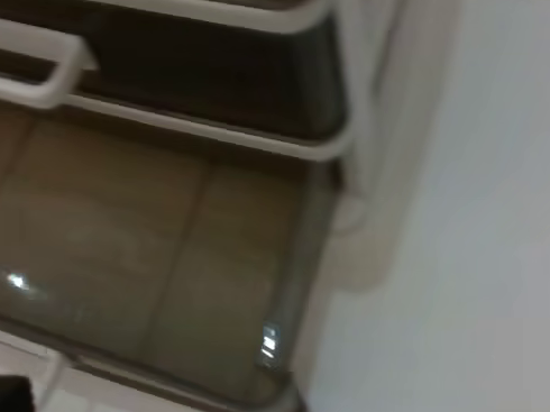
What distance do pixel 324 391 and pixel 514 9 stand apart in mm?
302

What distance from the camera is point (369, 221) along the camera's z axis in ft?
1.402

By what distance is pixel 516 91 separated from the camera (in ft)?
1.522

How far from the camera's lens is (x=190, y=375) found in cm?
38.6

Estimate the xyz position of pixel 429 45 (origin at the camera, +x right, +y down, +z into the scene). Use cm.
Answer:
(10.7, -11.1, 48.0)

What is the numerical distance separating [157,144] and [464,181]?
198 mm

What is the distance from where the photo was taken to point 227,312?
401 mm

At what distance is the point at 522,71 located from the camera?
0.470 meters

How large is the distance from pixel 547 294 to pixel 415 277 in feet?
0.248

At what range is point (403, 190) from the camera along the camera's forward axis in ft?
1.432

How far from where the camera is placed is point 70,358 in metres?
0.398

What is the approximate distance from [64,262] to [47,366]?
0.063 m

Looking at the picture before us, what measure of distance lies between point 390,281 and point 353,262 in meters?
0.025

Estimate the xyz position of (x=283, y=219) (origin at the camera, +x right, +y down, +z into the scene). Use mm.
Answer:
(5, 8, 422)

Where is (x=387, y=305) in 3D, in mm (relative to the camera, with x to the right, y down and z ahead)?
(67, 59, 403)

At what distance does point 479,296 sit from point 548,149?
0.369 ft

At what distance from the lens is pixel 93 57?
1.126 ft

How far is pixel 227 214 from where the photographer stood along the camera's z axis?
0.426m
